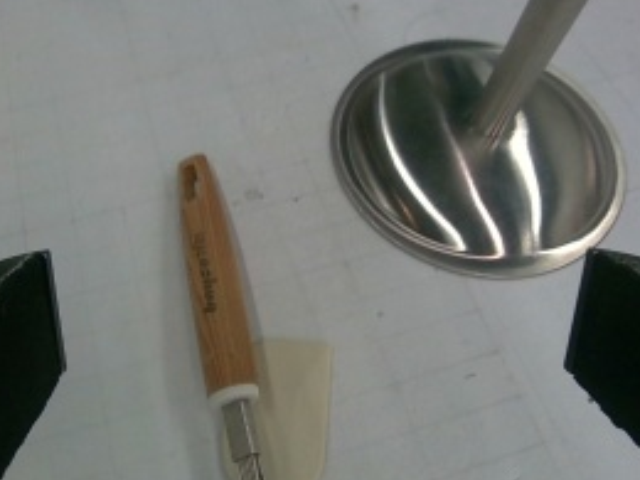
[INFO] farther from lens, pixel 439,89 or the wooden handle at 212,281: pixel 439,89
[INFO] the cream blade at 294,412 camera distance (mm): 215
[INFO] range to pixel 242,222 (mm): 256
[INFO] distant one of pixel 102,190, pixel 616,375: pixel 102,190
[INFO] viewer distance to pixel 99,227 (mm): 247
